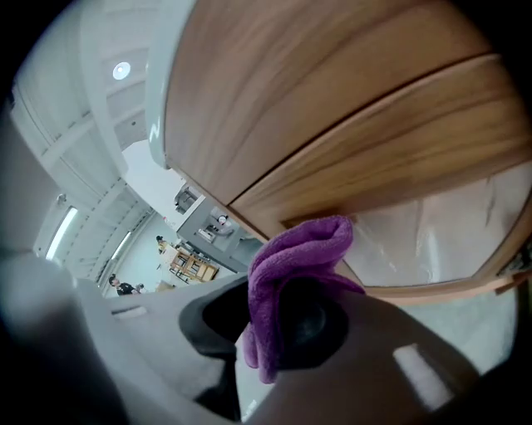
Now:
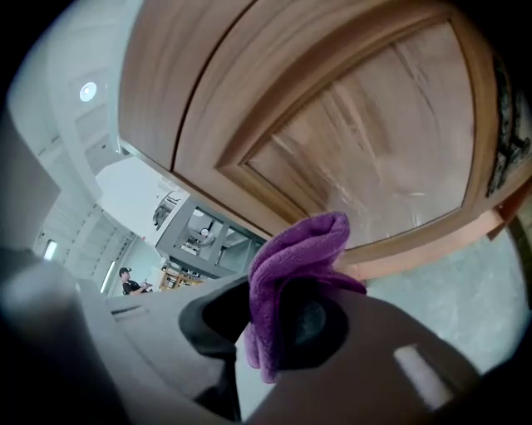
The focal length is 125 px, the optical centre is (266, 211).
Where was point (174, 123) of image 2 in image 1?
[248, 174]
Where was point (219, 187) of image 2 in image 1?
[275, 229]
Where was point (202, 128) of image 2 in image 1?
[282, 191]
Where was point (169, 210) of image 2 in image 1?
[193, 197]
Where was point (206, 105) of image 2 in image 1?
[297, 177]
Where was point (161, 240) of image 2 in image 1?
[182, 227]
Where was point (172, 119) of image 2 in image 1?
[247, 171]
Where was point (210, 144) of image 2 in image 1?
[285, 204]
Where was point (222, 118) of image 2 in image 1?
[310, 193]
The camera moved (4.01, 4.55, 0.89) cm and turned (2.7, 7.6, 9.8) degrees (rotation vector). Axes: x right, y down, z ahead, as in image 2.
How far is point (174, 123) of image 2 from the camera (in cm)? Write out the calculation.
In image 1: (248, 174)
Lens distortion: too large to triangulate
Depth ≈ 6.4 cm
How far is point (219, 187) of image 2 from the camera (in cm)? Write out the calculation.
In image 1: (275, 229)
Lens distortion: small
Without the rotation = (275, 229) rotated by (-2.7, -7.6, -9.8) degrees = (262, 235)
Shift in y = 235 − 187 = 48 px
Pixels from centre = 235 − 211 = 24 px
Depth = (focal length × move down − pixels from centre × move ahead) / shift = (125 × 4.55 − 24 × 0.89) / 48 = (568.75 − 21.36) / 48 = 547.39 / 48 = 11.4 cm
